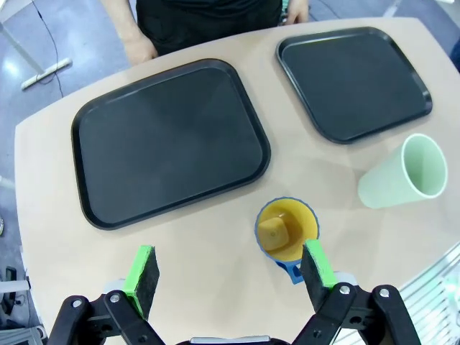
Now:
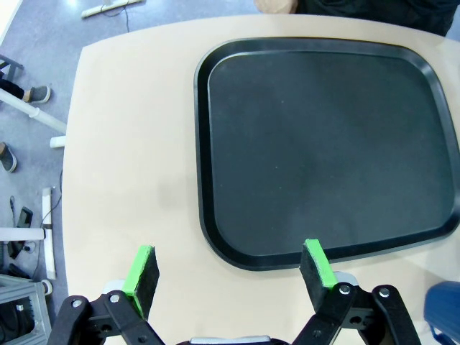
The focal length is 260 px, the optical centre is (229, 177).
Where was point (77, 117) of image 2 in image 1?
[19, 169]
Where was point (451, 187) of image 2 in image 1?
[255, 144]
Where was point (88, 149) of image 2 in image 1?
[26, 186]
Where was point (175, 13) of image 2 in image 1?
[97, 69]
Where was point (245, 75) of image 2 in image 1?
[98, 119]
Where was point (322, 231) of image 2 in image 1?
[149, 198]
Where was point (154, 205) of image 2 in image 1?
[62, 207]
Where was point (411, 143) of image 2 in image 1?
[209, 125]
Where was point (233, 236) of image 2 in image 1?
[101, 212]
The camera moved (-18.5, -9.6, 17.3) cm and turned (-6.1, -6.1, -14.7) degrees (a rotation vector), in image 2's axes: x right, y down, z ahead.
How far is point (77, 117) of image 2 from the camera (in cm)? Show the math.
In image 1: (19, 169)
Lens distortion: too large to triangulate
Estimated depth ≈ 29.9 cm
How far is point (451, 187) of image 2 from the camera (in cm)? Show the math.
In image 1: (255, 144)
Lens distortion: too large to triangulate
Estimated depth ≈ 25.4 cm
